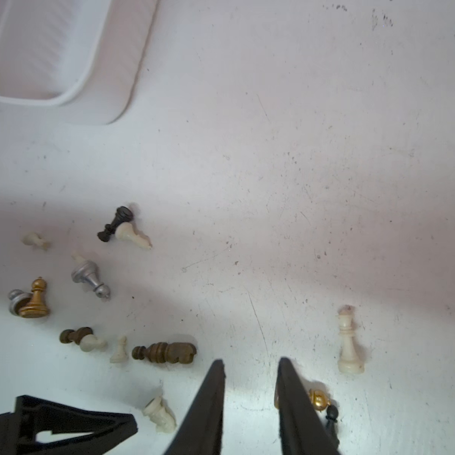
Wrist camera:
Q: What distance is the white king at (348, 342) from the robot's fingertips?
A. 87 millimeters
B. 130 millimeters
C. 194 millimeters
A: B
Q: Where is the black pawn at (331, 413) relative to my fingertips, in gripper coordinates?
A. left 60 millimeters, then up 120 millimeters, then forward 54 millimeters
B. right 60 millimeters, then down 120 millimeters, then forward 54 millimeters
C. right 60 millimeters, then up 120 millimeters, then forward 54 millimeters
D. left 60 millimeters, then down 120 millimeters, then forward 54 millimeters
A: B
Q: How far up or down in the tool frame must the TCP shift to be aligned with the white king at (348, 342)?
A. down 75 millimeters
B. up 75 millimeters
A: A
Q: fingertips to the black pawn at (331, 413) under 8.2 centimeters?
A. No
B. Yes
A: A
